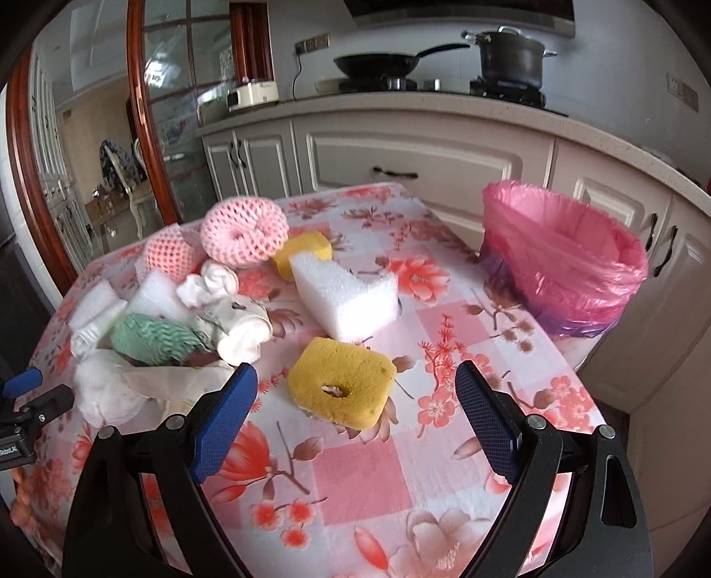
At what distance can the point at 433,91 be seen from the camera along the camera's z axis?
48.4 cm

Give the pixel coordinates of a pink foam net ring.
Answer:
(245, 240)

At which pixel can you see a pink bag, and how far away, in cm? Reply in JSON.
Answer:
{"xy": [565, 267], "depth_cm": 20.7}

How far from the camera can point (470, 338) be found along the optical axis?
0.764 feet

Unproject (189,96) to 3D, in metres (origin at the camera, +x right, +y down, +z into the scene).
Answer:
(-0.977, -1.148, 1.060)

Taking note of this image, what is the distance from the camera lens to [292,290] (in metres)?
0.301

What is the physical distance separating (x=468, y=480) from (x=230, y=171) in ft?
4.529

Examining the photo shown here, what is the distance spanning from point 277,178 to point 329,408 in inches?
38.61

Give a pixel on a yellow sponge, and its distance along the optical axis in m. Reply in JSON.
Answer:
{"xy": [342, 383], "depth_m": 0.177}

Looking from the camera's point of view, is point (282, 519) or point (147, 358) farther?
point (147, 358)

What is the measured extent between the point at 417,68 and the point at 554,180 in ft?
2.857

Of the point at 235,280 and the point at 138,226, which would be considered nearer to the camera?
the point at 235,280

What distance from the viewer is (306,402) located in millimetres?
175

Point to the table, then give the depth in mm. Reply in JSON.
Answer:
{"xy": [365, 471], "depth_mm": 155}

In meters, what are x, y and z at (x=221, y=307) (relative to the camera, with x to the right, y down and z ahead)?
(-0.114, 0.011, 0.210)

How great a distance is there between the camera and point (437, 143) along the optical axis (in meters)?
0.539

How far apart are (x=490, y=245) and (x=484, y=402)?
0.264 metres

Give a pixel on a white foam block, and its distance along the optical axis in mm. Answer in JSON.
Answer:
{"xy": [347, 294], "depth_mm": 215}

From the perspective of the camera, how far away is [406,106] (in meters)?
0.498

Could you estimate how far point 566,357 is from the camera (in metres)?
0.264

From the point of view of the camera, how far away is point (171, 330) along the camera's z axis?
198mm

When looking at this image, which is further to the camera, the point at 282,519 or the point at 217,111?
the point at 217,111
